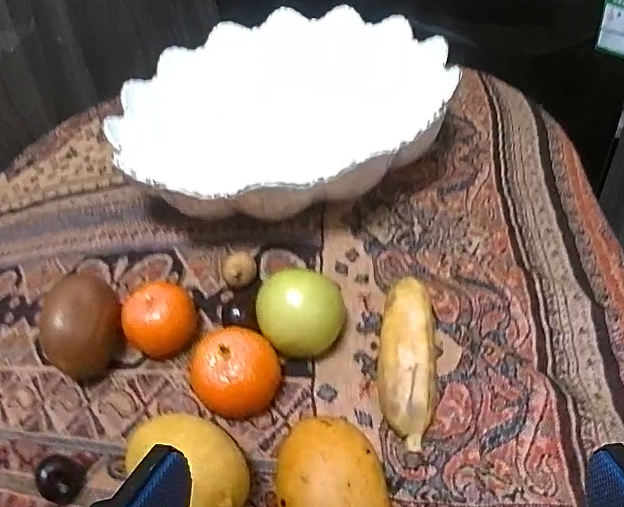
### Would you say the waxy green apple at (x=300, y=313) lies more than 52 centimetres from where the camera is? Write 1 for yes and 0 for no.
0

### Which object, the smooth orange mango at (x=338, y=493) or the fuzzy brown kiwi at (x=79, y=322), has more distance to the camera?
The fuzzy brown kiwi.

### Which is nearest the camera out of the tiny tan fruit at (x=240, y=267) and the white scalloped bowl at (x=287, y=136)?
The tiny tan fruit.

### Range to the desk at (x=538, y=316) in cm? Roughly is fine. Write numbers in words.
Twenty-six centimetres.

### Estimate the distance between the camera and the pale elongated banana at (x=408, y=363). Report lengths in cm. Roughly is fine. Write numbers in words.
Twenty-three centimetres.

### Depth of point (x=509, y=179) from the viewer in cm? Roughly is fine. Write numbers in words.
Thirty-five centimetres.

